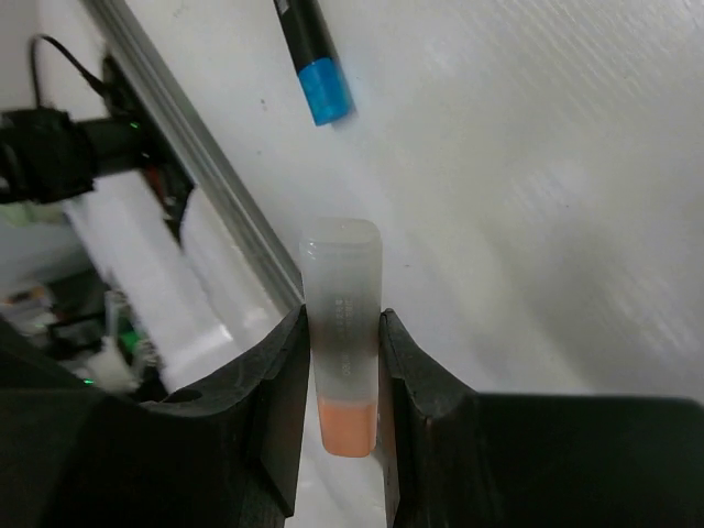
How much further from the camera does point x=10, y=253 appear to be than point x=585, y=389 in m?
Roughly 1.884 meters.

Range to the orange marker @ x=343, y=331 in m?
Roughly 0.140 meters.

Is it the case that point x=365, y=503 is closer to the camera than point x=618, y=110?
No.

From the camera's viewpoint, is point x=194, y=512 closer in than point x=547, y=149?
Yes.

What's the distance from my viewpoint to point x=598, y=341 in m?
Roughly 0.205 meters.

What's the as-the-crow-flies distance from the orange marker @ x=343, y=331 to point x=618, y=110 in m?
Roughly 0.136 meters.

